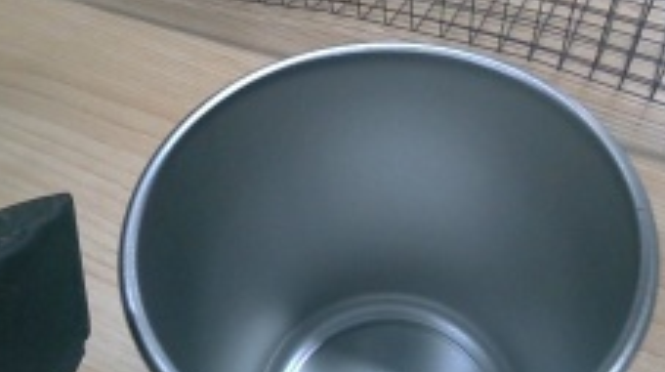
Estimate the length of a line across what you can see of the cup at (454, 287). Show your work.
Real span: about 8.1 cm
Endpoints: (124, 287), (654, 287)
Span in pixels = 654 - 124 = 530 px
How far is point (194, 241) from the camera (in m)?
0.132
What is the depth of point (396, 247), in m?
0.164
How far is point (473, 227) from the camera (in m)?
0.152
